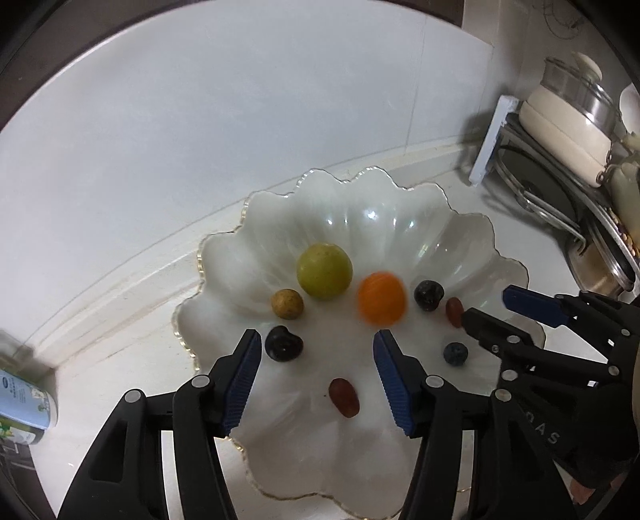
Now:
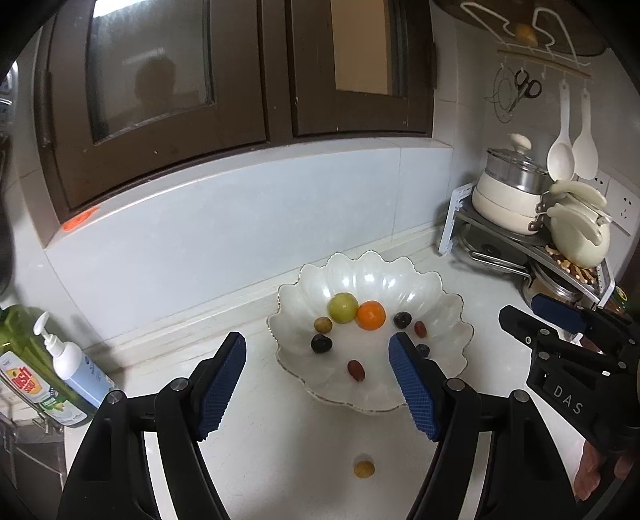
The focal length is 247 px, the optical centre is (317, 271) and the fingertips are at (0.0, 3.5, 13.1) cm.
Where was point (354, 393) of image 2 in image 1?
[341, 455]
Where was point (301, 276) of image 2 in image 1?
[248, 214]
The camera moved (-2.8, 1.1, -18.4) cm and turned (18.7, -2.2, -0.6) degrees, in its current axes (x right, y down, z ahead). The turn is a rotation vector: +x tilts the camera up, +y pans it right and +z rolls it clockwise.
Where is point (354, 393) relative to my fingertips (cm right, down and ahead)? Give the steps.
Same point in image 1: (341, 455)
Lens distortion: significant, but it mostly cancels in the depth
Without the rotation = (341, 455) rotated by (-18.7, 2.2, 0.6) degrees = (359, 631)
Shift in y = 631 - 393 = 238 px
Pixels from centre = 631 - 271 = 360 px
Depth = (focal length * move down - pixels from centre * move ahead) / shift = (247 * 1.1 - 360 * (-18.4)) / 238 = (271.7 - (-6624)) / 238 = 6895.7 / 238 = 29.0 cm
Right of the camera ~ 4.8 cm
Down from the camera ~ 15.8 cm
From the fingertips = (right, down, depth) - fingertips = (4.8, 15.8, 29.0) - (0.0, 3.5, 13.1) = (4.8, 12.3, 15.9) cm
Between the fingers? no
